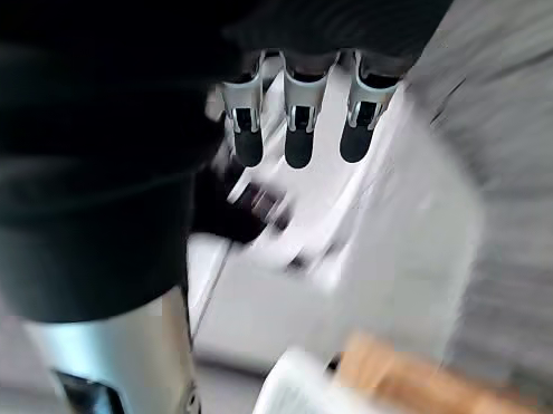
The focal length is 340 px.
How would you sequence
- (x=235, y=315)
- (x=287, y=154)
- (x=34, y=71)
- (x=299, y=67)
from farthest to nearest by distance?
1. (x=235, y=315)
2. (x=287, y=154)
3. (x=299, y=67)
4. (x=34, y=71)

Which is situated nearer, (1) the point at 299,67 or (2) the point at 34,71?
(2) the point at 34,71

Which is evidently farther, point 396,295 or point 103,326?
point 396,295

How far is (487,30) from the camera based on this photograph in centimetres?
103.9

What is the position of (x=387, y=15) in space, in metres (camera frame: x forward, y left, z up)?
(0.067, -0.021, 0.036)

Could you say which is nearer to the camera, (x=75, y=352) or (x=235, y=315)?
(x=75, y=352)

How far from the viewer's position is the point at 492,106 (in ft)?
3.04

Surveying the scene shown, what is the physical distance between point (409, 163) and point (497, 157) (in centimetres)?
23.6

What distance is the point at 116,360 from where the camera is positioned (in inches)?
2.87

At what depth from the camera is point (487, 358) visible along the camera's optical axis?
690mm

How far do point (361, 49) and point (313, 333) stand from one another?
2.444 ft

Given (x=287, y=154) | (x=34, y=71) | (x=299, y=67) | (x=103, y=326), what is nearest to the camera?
(x=34, y=71)

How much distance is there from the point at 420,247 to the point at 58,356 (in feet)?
2.78

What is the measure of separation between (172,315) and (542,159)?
36.29 inches

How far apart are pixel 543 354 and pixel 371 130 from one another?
2.320 ft

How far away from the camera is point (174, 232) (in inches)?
3.04

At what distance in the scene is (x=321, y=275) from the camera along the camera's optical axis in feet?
2.50

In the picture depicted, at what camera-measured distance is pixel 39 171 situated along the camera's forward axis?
0.05 metres

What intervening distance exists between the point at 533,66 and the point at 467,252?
19.10 inches

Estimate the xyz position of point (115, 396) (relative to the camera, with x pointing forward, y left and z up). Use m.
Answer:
(0.075, 0.038, -0.044)

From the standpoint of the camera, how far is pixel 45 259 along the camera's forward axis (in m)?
0.06

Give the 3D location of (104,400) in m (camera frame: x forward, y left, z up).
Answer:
(0.075, 0.040, -0.045)

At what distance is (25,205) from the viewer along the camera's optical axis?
2.22 inches
